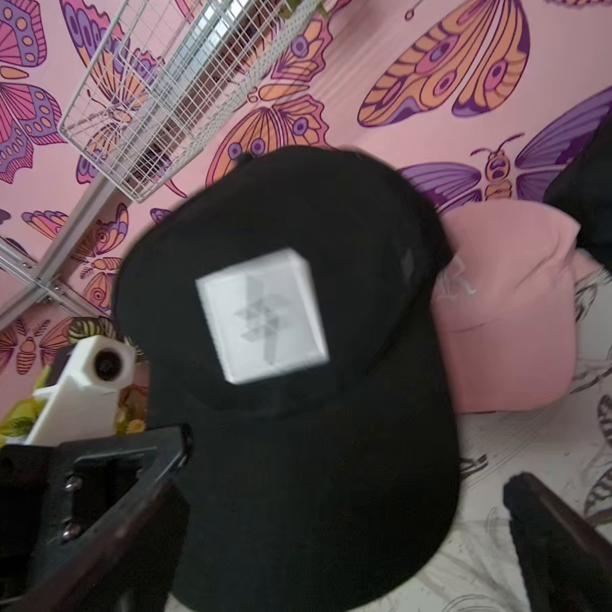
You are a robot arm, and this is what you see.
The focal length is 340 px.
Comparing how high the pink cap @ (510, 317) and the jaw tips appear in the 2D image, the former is higher.
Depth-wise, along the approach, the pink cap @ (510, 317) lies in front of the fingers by 8.3 inches.
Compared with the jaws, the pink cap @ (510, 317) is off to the right.
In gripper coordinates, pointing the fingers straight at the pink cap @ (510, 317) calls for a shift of 5.9 inches to the right and 2.6 inches down.
